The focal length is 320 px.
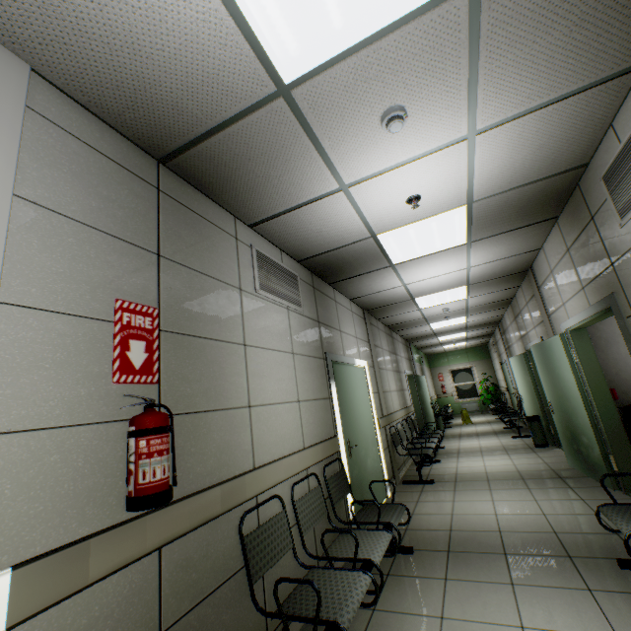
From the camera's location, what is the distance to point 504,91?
199cm

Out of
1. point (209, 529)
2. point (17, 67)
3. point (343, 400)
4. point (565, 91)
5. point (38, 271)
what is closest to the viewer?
point (38, 271)

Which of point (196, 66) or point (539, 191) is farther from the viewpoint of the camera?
point (539, 191)

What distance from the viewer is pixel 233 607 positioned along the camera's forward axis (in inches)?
73.4

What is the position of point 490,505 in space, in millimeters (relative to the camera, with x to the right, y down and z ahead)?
(2286, 2479, 4121)

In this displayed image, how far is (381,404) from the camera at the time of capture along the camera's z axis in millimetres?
5957

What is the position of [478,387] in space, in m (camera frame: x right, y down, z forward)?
(8.24, 3.66, 15.93)

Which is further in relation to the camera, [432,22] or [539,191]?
[539,191]

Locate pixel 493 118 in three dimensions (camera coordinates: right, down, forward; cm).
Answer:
(123, -136, 219)

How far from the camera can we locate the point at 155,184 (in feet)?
6.87

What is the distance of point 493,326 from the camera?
35.8 ft

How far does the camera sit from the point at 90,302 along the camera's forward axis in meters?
1.53

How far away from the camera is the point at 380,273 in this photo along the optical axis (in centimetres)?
469

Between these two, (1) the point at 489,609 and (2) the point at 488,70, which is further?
(1) the point at 489,609

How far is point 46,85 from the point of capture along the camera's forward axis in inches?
62.5

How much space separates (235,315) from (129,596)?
171 centimetres

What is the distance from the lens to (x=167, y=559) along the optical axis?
1.57 metres

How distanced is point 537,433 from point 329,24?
27.3 feet

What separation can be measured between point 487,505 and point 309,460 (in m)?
2.82

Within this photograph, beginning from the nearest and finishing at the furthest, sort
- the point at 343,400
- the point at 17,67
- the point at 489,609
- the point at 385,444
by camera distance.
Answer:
the point at 17,67, the point at 489,609, the point at 343,400, the point at 385,444

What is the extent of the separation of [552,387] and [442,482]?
240 centimetres

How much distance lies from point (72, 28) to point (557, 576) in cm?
463

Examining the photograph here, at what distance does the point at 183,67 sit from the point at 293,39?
1.87 ft
